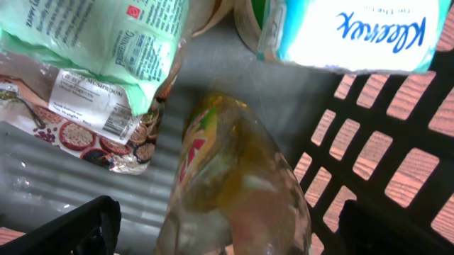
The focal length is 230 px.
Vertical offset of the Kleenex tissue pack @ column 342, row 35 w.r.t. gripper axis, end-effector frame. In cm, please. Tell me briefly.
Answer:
Moving 6.7 centimetres up aligns it.
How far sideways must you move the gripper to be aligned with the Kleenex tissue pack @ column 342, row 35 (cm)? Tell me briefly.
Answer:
Maybe 3.3 centimetres to the right.
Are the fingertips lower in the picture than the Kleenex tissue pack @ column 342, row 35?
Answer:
Yes.
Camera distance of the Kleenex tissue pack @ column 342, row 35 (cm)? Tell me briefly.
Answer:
About 6.4 centimetres.
